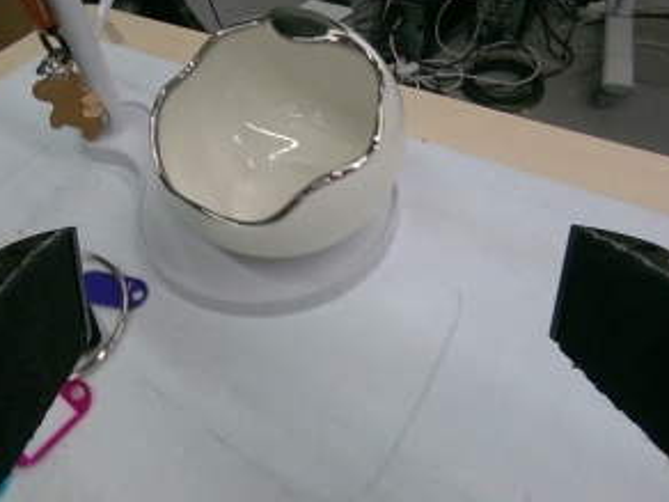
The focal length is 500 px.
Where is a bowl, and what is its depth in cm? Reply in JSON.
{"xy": [278, 115], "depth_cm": 30.9}
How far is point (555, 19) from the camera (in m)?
1.597
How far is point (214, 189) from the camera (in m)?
0.304
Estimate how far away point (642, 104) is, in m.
1.306
